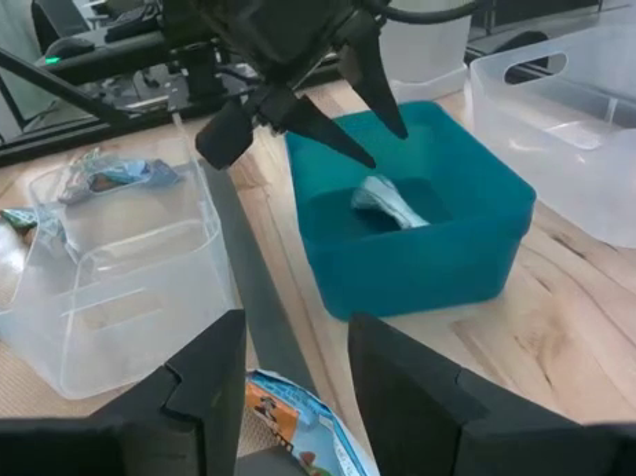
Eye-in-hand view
- Pushing it away from the image centre, which direction does the rectangular plastic container at 589,128 go: right or left?
= right
- Counting pixel columns from the left edge, does the rectangular plastic container at 589,128 come before the middle column?
= no
